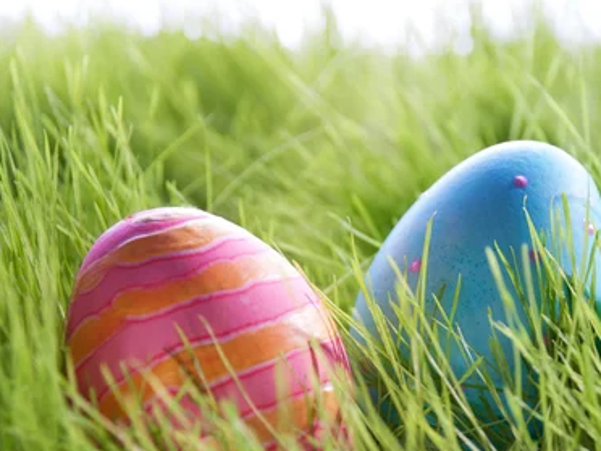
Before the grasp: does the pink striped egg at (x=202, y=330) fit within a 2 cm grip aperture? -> No.
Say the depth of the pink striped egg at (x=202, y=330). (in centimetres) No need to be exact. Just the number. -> 27
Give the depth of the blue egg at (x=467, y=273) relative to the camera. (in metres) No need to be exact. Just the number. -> 0.29
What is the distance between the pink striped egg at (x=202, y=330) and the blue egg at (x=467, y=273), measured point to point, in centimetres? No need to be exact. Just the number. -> 5
